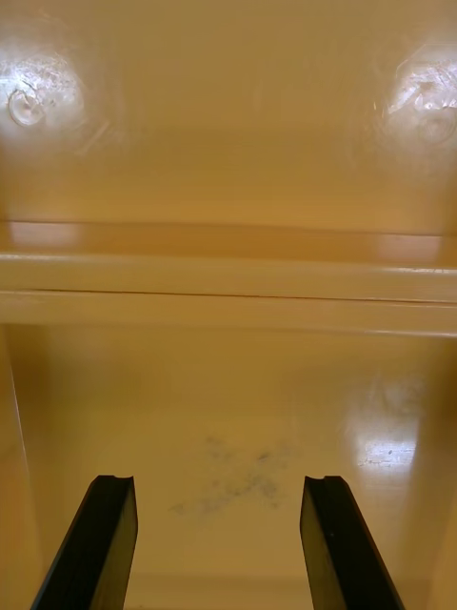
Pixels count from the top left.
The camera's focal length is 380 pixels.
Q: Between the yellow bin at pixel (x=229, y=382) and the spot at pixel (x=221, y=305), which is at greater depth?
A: yellow bin at pixel (x=229, y=382)
